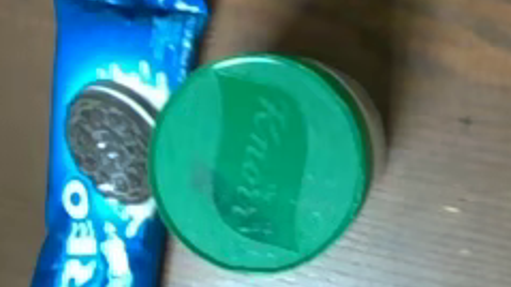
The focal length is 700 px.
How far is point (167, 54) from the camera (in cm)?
26.5
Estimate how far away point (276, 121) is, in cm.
19.9
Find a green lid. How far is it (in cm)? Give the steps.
Position in the image: (261, 157)
Endpoints: (150, 163), (370, 163)
Size in pixels = 370 - 150 = 220 px
Actual size ≈ 6.5 cm
Distance from the camera = focal length × actual size / size in pixels = 700 × 6.5 / 220 = 20.7 cm
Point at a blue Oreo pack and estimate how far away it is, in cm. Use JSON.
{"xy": [129, 33], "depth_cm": 26.4}
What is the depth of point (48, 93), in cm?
29.8
